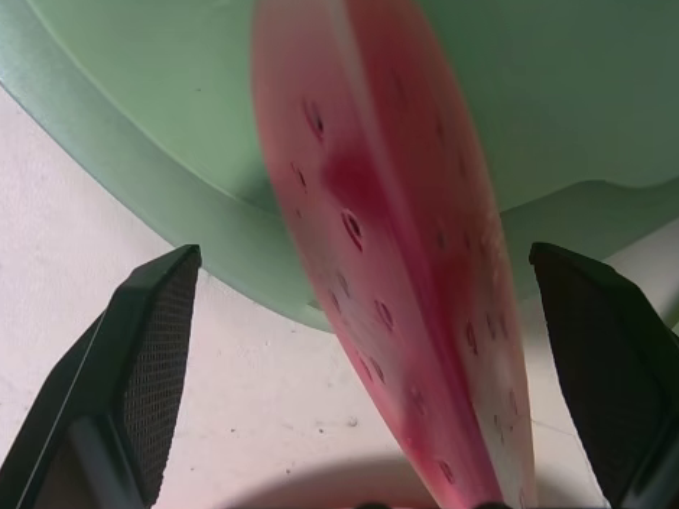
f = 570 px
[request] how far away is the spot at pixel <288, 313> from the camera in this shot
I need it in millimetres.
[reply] 168
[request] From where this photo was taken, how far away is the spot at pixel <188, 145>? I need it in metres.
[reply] 0.144
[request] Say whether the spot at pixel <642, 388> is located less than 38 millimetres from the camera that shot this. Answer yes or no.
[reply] no
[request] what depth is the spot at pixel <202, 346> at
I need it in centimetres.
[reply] 16.9
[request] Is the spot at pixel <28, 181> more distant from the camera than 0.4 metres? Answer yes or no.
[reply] no
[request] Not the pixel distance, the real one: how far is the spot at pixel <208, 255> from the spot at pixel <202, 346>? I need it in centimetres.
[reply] 2.9
